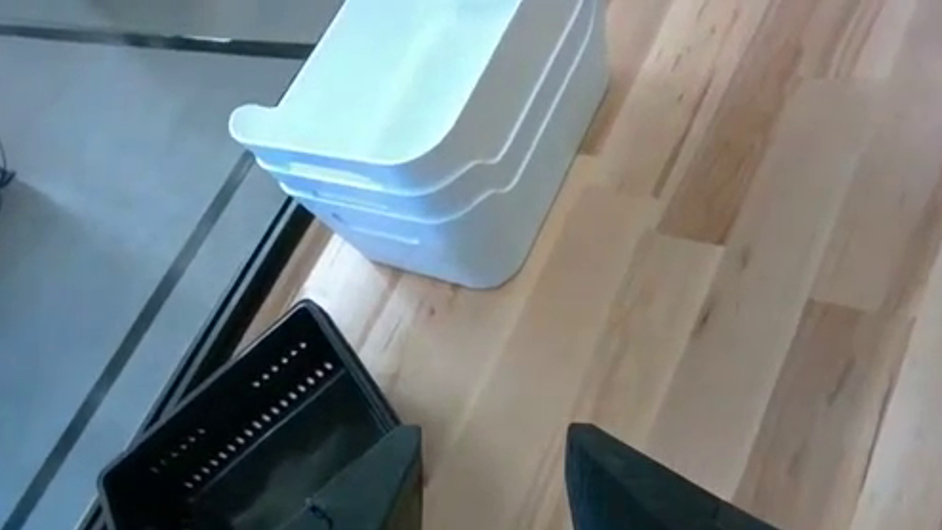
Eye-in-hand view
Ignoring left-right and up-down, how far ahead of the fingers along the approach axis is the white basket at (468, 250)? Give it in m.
0.231 m
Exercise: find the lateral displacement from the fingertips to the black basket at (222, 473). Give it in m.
left by 0.149 m
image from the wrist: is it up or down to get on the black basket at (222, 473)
down
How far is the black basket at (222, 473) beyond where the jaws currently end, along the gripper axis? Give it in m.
0.235 m
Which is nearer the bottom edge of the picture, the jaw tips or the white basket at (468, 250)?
the jaw tips
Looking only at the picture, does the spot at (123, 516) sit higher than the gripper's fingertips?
no
